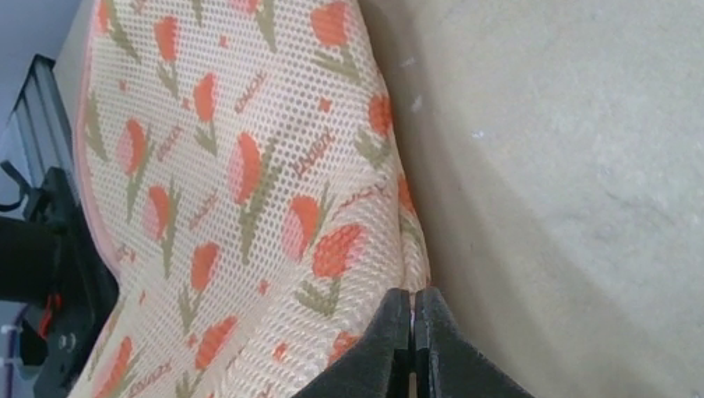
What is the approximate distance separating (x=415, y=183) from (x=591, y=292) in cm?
8.9

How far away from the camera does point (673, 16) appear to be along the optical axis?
177 mm

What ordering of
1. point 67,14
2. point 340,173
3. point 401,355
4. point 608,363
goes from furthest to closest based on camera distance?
point 67,14 > point 340,173 > point 608,363 > point 401,355

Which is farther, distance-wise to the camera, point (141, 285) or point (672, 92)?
point (141, 285)

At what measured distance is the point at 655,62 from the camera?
0.18 metres

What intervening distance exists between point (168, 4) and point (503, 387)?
0.27m

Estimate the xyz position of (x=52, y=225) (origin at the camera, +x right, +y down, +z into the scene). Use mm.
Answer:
(-232, 22, 495)

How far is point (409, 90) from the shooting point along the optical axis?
0.846ft

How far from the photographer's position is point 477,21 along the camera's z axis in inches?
9.36

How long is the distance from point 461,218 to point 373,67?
2.73 inches

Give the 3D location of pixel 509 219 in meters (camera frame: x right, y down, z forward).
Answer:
(0.055, 0.007, 0.205)

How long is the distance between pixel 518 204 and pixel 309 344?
0.281 feet

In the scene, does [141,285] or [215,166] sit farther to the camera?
[141,285]

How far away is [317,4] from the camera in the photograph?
252 millimetres

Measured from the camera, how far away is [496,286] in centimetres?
20.3

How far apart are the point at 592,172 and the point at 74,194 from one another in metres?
0.45

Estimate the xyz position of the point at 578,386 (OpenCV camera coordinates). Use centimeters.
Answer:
(6.9, 5.7, 17.3)

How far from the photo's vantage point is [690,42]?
0.17 meters

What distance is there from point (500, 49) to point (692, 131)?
0.268ft

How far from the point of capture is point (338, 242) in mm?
189

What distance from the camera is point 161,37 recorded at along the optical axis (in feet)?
0.98

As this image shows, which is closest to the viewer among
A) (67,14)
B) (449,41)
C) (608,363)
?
(608,363)

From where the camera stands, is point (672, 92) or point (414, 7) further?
point (414, 7)
